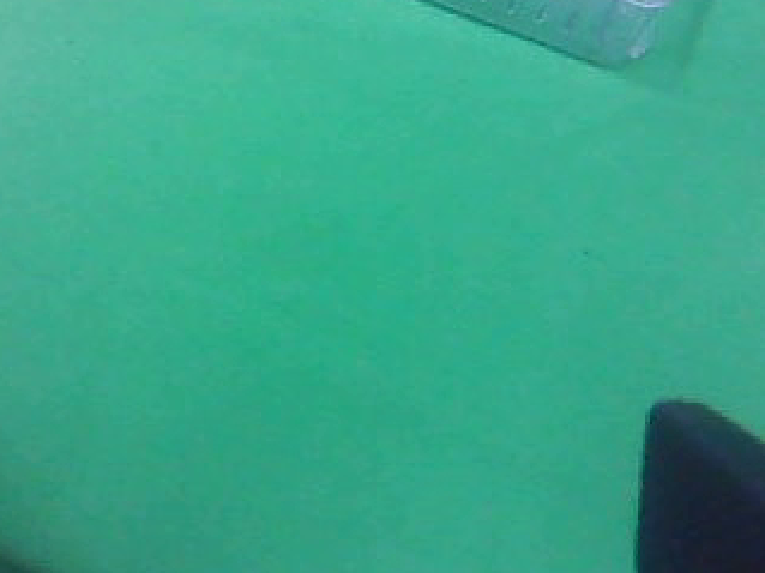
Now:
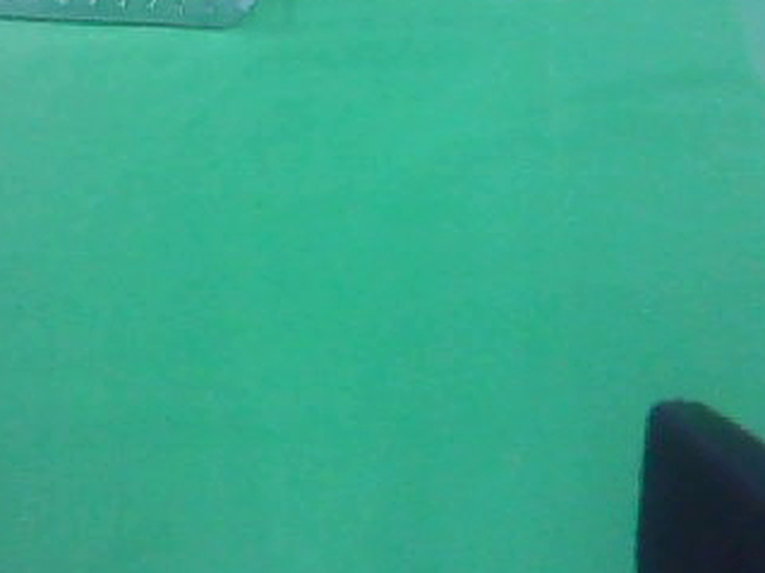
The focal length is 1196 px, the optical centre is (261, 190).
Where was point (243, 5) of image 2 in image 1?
[633, 51]
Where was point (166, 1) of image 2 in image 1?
[560, 22]
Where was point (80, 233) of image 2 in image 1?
[402, 216]
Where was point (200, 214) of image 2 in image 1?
[524, 240]
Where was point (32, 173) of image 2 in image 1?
[375, 144]
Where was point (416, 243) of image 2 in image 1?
[737, 348]
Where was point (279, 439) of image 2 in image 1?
[534, 487]
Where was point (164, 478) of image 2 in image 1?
[410, 478]
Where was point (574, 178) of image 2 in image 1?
out of view
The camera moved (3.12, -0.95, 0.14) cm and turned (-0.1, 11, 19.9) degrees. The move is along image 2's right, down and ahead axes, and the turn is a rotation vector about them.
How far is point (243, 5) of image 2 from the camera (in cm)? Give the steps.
In image 1: (633, 51)
Lens distortion: small
With the camera's turn undone = (633, 51) rotated by (0.1, -11, -19.9) degrees = (331, -22)
Parallax in x = 331 - 243 = 88 px
Pixels from centre = 331 - 261 = 70 px
Depth = (focal length · move right - pixels from centre · move ahead) / parallax = (1196 · 3.12 - 70 · 0.14) / 88 = (3731.52 - 9.8) / 88 = 3721.72 / 88 = 42.3 cm
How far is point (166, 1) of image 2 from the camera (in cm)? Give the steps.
In image 1: (560, 22)
Lens distortion: small
With the camera's turn undone = (560, 22) rotated by (0.1, -11, -19.9) degrees = (256, -27)
Parallax in x = 256 - 166 = 90 px
Pixels from centre = 256 - 261 = -5 px
Depth = (focal length · move right - pixels from centre · move ahead) / parallax = (1196 · 3.12 - (-5) · 0.14) / 90 = (3731.52 - (-0.7)) / 90 = 3732.22 / 90 = 41.5 cm
